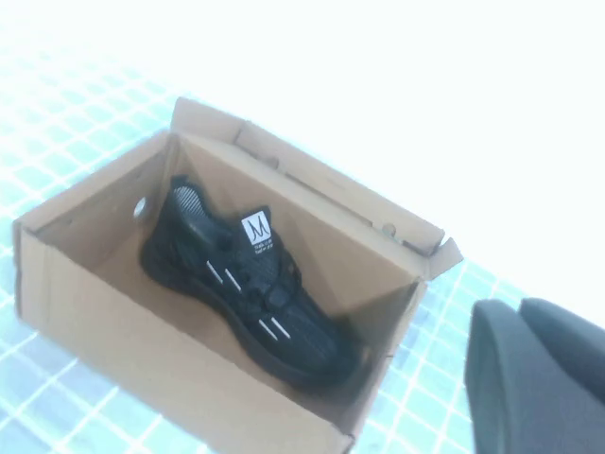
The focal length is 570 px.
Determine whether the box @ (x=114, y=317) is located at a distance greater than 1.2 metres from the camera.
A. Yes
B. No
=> B.
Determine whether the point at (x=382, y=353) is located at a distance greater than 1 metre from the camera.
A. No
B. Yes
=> A.
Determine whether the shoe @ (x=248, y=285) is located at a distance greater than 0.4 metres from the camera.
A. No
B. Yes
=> B.
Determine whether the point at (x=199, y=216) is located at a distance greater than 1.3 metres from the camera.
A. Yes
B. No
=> B.
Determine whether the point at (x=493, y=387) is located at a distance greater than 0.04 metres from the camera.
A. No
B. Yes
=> B.
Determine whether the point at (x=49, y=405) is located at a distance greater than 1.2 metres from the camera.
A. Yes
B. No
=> B.
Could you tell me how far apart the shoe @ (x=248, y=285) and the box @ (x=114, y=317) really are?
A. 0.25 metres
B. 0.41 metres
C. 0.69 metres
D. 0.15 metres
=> D.
